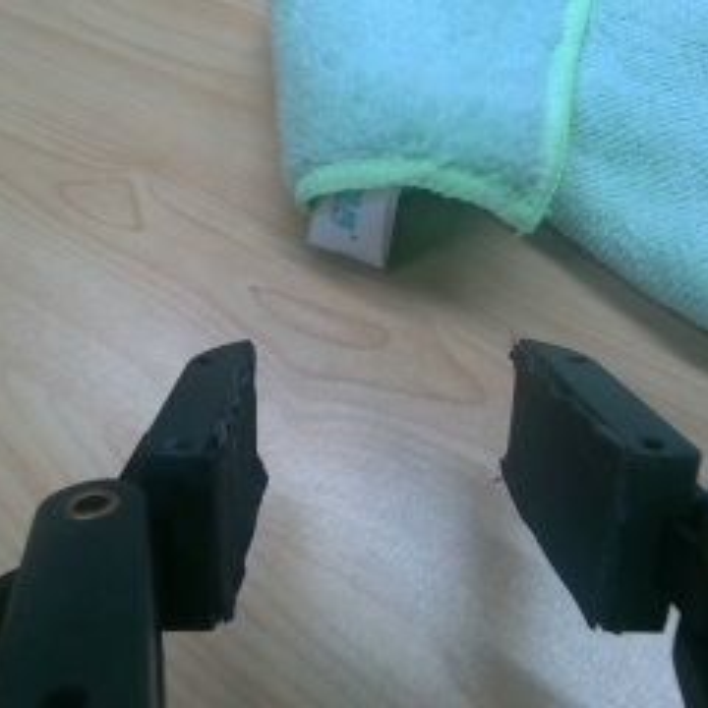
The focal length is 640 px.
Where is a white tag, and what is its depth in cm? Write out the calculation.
Location: (355, 225)
Endpoints: (309, 213), (394, 228)
Size in pixels = √((394 − 309)² + (228 − 213)²) = 86 px
Actual size ≈ 2.1 cm
Distance from the camera = focal length × actual size ÷ size in pixels = 640 × 2.1 ÷ 86 = 15.6 cm
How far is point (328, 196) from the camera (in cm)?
14.6
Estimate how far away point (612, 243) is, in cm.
14.3
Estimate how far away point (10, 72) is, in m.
0.209
